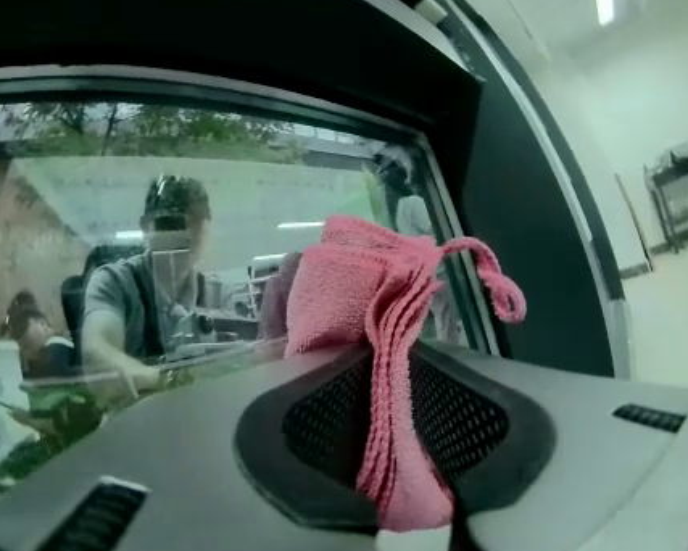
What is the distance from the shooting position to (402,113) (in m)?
0.185

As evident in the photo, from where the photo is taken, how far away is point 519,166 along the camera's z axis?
0.143 meters

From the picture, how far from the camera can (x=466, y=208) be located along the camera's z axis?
188 millimetres

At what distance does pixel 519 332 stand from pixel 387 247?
157mm

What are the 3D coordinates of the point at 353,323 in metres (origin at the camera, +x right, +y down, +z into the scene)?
(0.004, 0.021, 0.108)

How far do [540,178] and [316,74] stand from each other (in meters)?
0.184

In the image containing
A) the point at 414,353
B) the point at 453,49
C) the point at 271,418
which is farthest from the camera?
the point at 453,49

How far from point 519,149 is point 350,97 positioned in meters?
0.144

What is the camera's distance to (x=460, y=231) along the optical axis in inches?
7.72

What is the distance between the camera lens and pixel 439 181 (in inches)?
7.92

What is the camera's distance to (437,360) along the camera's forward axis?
0.088 m

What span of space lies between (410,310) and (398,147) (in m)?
0.177

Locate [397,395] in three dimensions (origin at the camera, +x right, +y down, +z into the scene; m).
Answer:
(0.021, 0.053, 0.103)

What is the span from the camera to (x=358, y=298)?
0.347 feet

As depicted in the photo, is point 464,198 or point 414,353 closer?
point 414,353

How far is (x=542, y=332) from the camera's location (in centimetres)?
15.9

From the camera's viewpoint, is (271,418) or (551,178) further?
(551,178)

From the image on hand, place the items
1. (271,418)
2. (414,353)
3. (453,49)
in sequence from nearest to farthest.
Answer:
(271,418) < (414,353) < (453,49)

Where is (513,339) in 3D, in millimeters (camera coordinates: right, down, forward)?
(141, 61, 179)

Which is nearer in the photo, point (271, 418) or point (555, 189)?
point (271, 418)

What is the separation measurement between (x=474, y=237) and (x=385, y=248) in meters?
0.128

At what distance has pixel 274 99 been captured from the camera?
14.6 cm

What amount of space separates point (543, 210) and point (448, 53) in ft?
0.484
